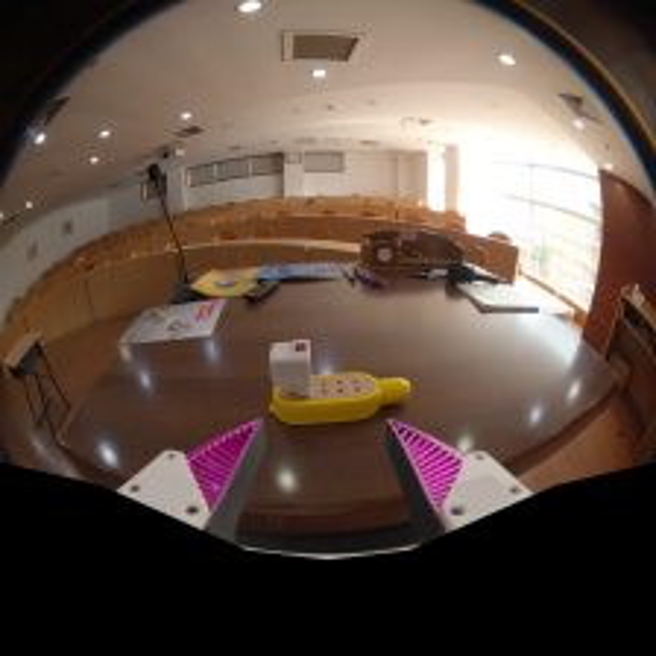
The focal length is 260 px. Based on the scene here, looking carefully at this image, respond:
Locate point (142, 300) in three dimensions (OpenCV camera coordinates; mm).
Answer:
(-2466, -353, 2714)

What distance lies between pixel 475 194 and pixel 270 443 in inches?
259.60

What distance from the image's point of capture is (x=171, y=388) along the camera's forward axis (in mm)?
360

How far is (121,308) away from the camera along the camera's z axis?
2.690m

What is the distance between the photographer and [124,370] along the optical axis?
0.390 metres

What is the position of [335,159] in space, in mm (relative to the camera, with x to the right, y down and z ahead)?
(203, -4867, 6314)

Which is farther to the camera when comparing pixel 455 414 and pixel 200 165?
pixel 200 165

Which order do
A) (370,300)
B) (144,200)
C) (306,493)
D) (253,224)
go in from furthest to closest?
(144,200) → (253,224) → (370,300) → (306,493)

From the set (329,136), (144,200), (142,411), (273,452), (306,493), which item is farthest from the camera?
(144,200)

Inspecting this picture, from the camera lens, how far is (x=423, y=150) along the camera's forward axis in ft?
17.630

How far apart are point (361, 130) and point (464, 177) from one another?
105.49 inches

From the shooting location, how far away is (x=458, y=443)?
266 mm

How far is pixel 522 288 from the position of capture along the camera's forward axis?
130.44 inches

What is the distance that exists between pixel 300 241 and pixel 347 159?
571.0 centimetres

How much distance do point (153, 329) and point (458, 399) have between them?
67.2cm

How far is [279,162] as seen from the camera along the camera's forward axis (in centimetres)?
624.5

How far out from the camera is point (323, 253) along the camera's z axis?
6.719 feet

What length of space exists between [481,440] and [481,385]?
0.119 m

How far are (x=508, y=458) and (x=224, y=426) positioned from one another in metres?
0.374

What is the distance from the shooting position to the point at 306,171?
643.9 cm

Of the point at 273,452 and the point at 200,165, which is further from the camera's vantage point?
the point at 200,165

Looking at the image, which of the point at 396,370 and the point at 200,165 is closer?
the point at 396,370

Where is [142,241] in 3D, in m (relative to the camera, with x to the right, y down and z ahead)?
(-3.598, -1.647, 3.748)
